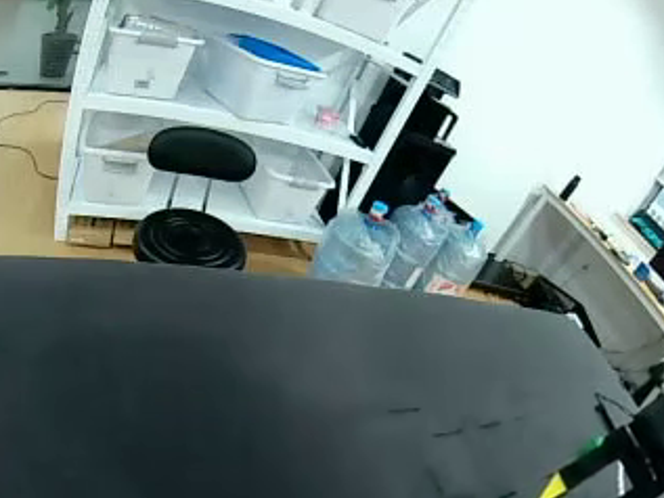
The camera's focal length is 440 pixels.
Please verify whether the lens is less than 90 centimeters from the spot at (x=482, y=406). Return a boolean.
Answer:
True
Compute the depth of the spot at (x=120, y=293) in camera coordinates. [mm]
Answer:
About 364 millimeters.
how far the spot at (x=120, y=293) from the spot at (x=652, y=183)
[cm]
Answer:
Roughly 386.9 centimeters.
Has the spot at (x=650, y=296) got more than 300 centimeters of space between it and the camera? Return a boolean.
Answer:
False
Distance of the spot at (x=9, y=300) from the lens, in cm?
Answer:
I'd estimate 30.0 centimeters.
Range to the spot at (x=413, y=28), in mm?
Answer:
Roughly 1926 millimeters from the viewpoint.
